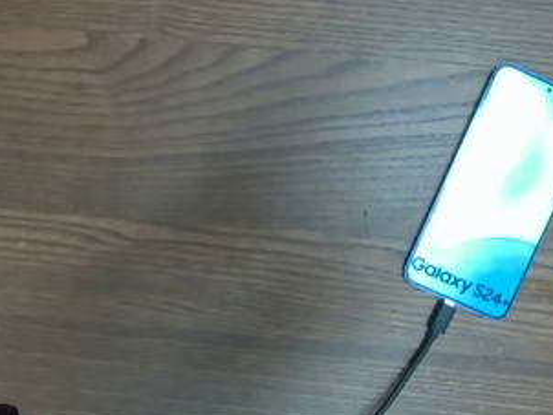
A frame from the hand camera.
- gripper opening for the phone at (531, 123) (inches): 3
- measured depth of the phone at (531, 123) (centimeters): 39
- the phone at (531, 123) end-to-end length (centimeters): 16
